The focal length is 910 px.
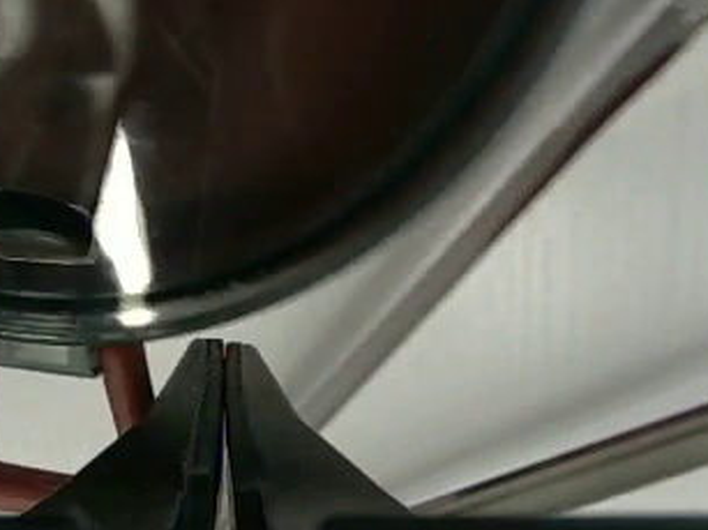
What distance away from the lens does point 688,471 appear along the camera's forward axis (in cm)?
23.0

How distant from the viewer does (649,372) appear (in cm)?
24.3

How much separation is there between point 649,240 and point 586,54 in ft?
0.160

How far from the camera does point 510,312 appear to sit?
0.239 metres

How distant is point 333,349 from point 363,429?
0.027m

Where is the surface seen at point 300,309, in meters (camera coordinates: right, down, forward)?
(-0.015, 0.012, 0.243)

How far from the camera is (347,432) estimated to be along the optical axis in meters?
0.259

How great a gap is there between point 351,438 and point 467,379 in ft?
0.125

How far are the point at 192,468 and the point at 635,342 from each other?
0.564 ft

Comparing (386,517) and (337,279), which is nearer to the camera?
(386,517)

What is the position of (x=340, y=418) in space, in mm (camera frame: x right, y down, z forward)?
(-4, 43, 258)

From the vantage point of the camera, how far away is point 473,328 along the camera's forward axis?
0.793ft

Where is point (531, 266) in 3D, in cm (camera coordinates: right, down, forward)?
(4.3, 0.0, 23.3)

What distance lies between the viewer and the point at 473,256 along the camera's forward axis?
0.762ft

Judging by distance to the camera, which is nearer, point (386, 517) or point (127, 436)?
point (386, 517)

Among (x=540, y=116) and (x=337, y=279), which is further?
(x=337, y=279)

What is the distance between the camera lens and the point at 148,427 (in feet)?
0.339

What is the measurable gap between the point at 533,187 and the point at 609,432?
0.241 feet

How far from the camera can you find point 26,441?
272mm

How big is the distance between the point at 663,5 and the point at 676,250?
0.059 metres

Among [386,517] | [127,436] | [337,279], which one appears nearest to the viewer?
[386,517]

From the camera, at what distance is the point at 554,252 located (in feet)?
0.756

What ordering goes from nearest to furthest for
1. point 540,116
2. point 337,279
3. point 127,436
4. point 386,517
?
point 386,517, point 127,436, point 540,116, point 337,279
